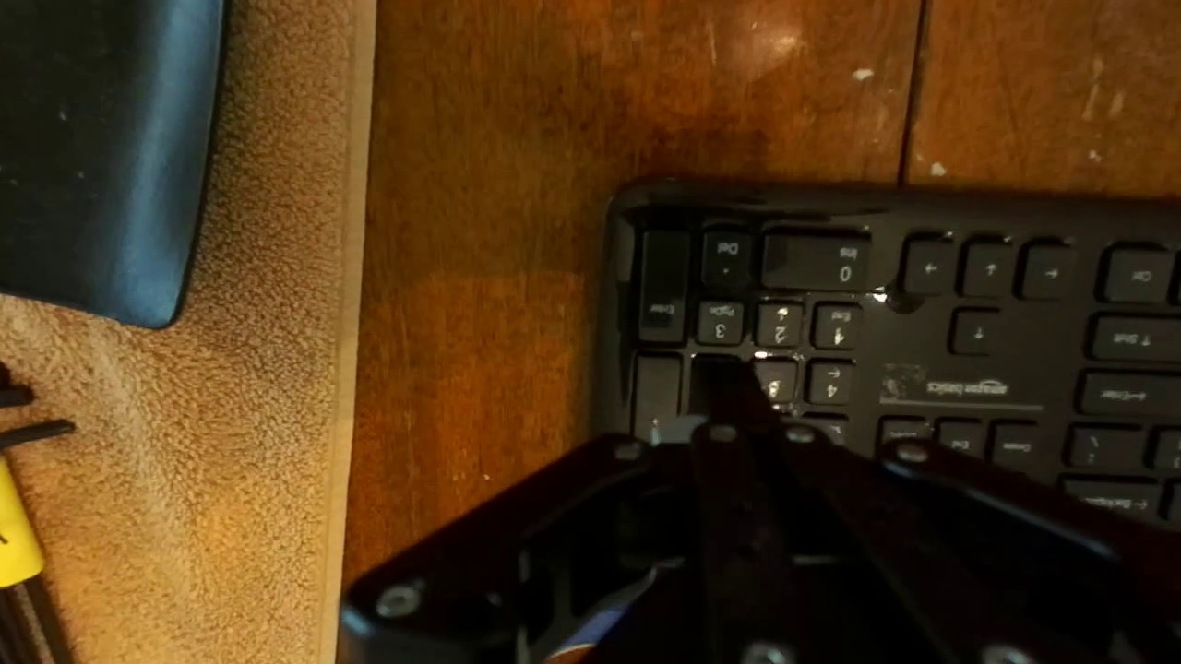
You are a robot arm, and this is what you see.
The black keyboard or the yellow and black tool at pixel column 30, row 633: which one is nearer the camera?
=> the black keyboard
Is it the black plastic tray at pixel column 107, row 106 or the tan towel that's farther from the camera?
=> the tan towel
